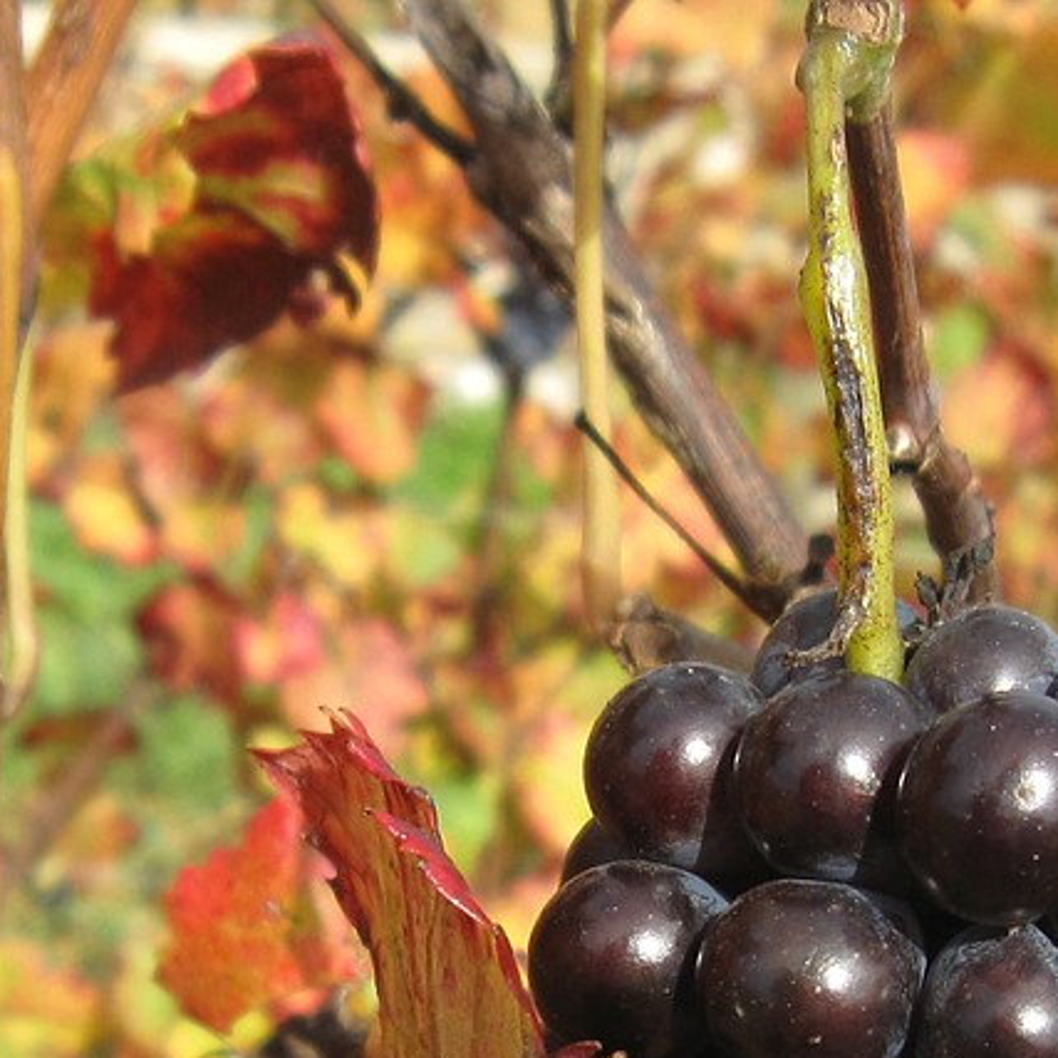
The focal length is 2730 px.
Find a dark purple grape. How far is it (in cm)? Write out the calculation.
Location: (1004, 806)
Edges: (962, 918), (1046, 699)
Size in pixels = √((1046 − 962)² + (918 − 699)²) = 235 px
Real size ≈ 1.3 cm
Distance = focal length × real size ÷ size in pixels = 2730 × 1.3 ÷ 235 = 15.1 cm
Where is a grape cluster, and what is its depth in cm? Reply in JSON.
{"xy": [927, 955], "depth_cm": 16.0}
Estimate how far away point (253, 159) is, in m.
0.273
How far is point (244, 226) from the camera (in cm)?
27.9
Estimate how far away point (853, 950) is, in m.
0.152
